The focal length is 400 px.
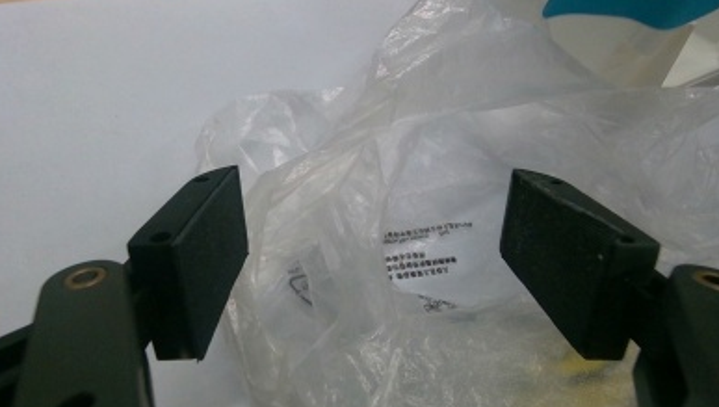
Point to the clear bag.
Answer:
(418, 251)

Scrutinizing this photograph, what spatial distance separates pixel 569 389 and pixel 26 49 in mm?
376

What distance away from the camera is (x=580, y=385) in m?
0.195

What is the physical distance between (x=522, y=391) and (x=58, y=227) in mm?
235

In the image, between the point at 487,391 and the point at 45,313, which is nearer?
the point at 45,313

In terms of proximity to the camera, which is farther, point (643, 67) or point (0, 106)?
point (643, 67)

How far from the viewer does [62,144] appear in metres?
0.218

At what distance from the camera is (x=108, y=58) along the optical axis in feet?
0.876

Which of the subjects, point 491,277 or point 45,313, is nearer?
point 45,313

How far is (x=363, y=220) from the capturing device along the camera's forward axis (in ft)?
0.709

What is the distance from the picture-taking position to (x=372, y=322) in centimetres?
19.1

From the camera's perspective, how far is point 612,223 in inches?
3.19

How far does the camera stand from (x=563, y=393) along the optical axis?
0.192 meters

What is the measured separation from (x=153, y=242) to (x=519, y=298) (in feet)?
0.650

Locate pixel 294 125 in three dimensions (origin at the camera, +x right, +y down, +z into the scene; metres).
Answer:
(-0.042, -0.050, 0.258)

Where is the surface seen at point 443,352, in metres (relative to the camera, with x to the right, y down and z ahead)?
(0.040, 0.071, 0.193)

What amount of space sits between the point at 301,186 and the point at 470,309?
110mm

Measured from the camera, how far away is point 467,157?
0.859ft
